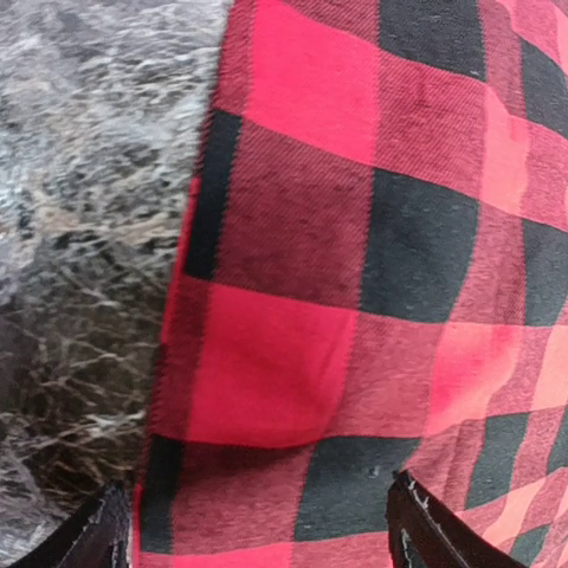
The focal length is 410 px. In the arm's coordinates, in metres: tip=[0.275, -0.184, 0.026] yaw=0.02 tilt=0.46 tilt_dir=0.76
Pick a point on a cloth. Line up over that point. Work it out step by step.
Cloth: pixel (406, 290)
Spot straight below the gripper: (245, 478)
Offset right in the picture: about 0.048 m
Offset up in the picture: about 0.049 m
Picture right, in the arm's axes = (cos(yaw), sin(yaw)) = (cos(0.02), sin(0.02)) = (1.000, 0.020)
Picture up, in the arm's axes = (-sin(yaw), cos(yaw)) = (-0.020, 1.000)
Move = offset right * picture right + offset up * picture up = 0.048 * (1.000, 0.020) + 0.049 * (-0.020, 1.000) = (0.047, 0.050) m
Goal = tip + move = (0.275, -0.184) + (0.047, 0.050) = (0.322, -0.134) m
Length of the move = sqrt(0.047^2 + 0.050^2) = 0.069 m
Already lined up (within 0.02 m)? 0.069 >= 0.02, so no
